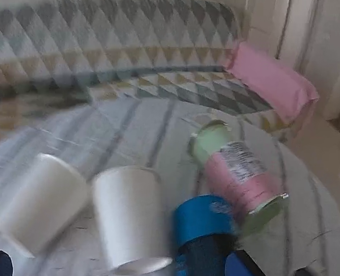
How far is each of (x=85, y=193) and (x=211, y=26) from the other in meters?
1.461

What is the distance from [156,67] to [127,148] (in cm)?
110.5

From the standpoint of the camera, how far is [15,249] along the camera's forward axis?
20.9 centimetres

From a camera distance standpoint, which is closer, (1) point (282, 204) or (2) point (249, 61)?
(1) point (282, 204)

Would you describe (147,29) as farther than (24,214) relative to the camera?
Yes

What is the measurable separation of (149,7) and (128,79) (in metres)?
0.424

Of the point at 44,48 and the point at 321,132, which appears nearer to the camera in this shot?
the point at 44,48

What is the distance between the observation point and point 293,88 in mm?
1224

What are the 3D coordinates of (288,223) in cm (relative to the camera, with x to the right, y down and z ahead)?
(15.9, 10.2, 29.8)

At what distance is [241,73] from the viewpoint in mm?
1519

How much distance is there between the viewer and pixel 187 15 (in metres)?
1.372

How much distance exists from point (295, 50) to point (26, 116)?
2.518 m

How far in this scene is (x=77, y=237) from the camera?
0.238 meters

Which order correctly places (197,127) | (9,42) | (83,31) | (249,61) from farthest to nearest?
1. (249,61)
2. (83,31)
3. (9,42)
4. (197,127)

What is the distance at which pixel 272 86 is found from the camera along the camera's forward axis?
133.1 centimetres

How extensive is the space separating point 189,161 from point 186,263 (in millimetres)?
176

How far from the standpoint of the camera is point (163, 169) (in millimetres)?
336

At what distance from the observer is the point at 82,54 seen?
116.7cm

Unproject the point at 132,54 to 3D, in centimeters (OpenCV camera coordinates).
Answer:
(-17.7, -43.9, 129.2)

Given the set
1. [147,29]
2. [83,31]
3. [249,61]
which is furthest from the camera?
[249,61]

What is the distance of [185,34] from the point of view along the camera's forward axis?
54.93 inches

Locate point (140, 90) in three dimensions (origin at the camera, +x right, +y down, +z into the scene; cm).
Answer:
(-13.7, -23.3, 123.3)

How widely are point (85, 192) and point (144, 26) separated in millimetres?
1220
